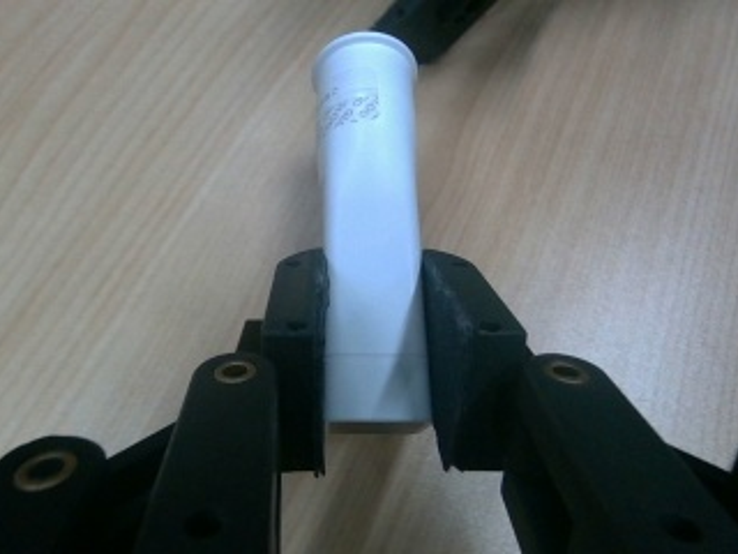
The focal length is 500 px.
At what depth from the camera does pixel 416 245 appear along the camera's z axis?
10.5 cm

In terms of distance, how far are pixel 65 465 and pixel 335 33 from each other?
16.5 centimetres

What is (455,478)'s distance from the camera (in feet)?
0.38

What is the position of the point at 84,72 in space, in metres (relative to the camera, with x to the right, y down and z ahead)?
(-0.103, -0.074, 0.172)

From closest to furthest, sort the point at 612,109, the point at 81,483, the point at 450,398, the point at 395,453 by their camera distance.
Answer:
the point at 81,483 < the point at 450,398 < the point at 395,453 < the point at 612,109

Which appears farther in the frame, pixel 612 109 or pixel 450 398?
pixel 612 109

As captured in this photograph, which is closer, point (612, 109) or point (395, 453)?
point (395, 453)

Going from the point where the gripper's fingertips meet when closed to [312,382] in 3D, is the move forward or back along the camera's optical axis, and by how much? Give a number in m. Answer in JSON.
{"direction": "back", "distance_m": 0.036}

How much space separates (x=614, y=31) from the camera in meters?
0.18

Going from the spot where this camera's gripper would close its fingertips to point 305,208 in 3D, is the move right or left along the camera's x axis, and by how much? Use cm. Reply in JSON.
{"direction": "left", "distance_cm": 1.8}

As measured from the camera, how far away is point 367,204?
4.11 inches

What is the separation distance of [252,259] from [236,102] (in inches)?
2.37

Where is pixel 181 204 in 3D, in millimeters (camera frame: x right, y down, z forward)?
(-57, -22, 148)

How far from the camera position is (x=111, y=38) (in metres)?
0.18

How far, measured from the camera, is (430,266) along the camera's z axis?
3.95 inches

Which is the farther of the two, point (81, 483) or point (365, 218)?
point (365, 218)

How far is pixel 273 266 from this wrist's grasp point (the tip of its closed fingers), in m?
0.04

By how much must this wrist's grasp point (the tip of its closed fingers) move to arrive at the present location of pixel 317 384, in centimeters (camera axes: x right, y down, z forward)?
(-0.8, 1.0, -3.4)

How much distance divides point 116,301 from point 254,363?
8.1 cm

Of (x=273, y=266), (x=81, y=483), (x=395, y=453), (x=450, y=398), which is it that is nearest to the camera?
(x=81, y=483)

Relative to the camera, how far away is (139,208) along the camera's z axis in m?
0.15

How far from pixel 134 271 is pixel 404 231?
83 millimetres

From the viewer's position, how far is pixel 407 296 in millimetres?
98

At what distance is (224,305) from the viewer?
5.27 inches

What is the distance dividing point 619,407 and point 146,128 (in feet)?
0.51

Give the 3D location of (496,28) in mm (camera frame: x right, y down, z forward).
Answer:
(44, -87, 179)

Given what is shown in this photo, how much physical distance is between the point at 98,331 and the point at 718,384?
158mm
